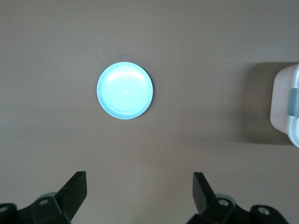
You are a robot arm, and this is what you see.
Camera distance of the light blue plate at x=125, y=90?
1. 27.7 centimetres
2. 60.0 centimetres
2
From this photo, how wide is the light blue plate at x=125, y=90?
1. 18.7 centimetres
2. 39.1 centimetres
1
